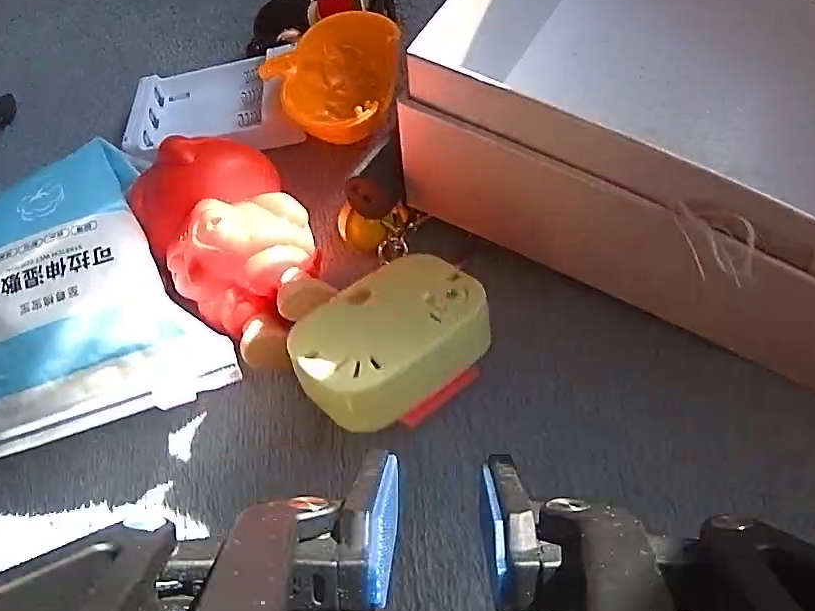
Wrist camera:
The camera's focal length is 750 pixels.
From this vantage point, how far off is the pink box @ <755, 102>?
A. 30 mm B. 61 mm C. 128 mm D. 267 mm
D
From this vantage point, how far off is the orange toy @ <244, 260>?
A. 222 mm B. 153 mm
A
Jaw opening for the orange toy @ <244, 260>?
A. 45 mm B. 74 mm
A
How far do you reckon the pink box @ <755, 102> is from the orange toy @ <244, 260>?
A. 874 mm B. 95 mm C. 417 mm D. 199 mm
D
